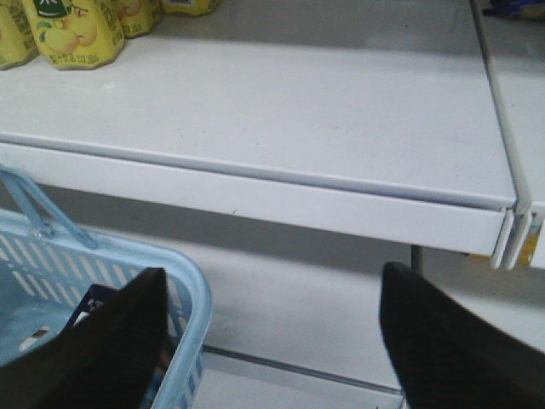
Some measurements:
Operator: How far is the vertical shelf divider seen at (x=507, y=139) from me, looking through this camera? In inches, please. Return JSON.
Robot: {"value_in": 10.5}
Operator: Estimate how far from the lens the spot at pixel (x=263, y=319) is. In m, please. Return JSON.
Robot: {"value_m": 0.519}
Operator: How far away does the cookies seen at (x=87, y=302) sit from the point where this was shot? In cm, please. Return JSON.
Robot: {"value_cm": 34.5}
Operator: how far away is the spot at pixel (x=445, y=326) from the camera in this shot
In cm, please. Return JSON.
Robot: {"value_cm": 8.4}
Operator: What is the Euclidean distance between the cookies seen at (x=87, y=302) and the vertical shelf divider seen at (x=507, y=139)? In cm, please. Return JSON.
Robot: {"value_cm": 33.5}
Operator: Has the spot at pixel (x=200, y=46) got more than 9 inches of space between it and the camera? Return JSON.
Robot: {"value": true}
